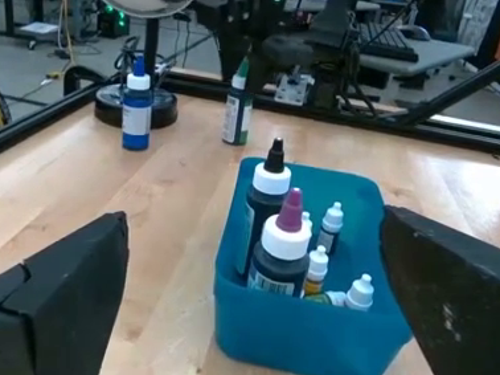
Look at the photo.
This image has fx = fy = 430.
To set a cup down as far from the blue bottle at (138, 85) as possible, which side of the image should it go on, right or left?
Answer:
right
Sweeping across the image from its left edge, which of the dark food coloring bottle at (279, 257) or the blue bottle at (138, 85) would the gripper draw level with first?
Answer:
the blue bottle
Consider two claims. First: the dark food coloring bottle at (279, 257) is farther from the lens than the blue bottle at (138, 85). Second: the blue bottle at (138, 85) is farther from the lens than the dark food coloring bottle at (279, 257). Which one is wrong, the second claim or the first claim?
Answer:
the first claim
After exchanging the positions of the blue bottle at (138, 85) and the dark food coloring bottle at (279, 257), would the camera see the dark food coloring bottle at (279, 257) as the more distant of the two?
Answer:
yes
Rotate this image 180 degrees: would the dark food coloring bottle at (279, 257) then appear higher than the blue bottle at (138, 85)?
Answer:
yes
